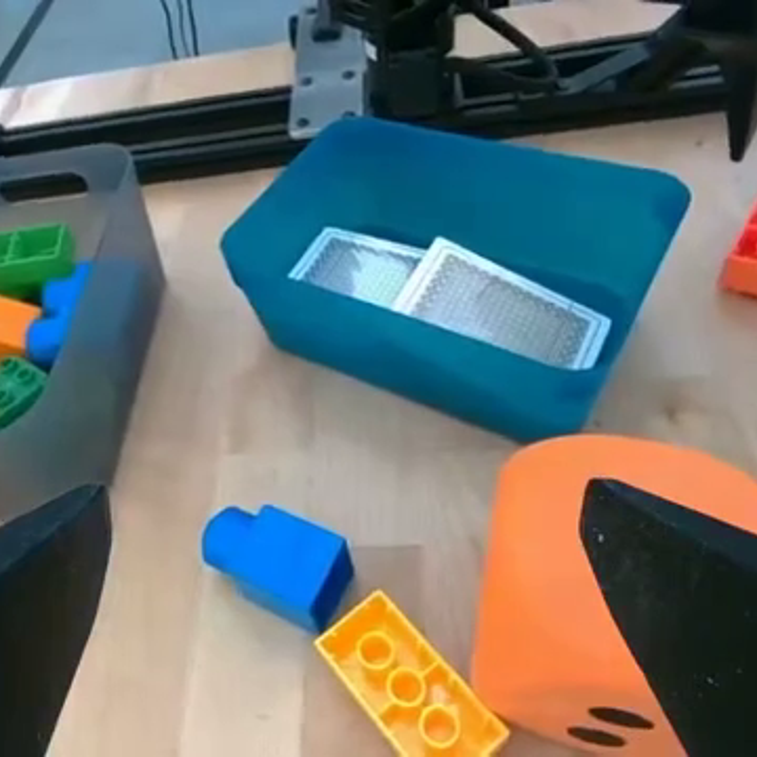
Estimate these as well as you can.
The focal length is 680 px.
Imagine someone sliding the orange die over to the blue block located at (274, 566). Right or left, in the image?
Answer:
left
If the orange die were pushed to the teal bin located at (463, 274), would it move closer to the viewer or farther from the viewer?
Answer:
farther
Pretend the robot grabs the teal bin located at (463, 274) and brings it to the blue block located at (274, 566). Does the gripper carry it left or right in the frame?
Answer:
left
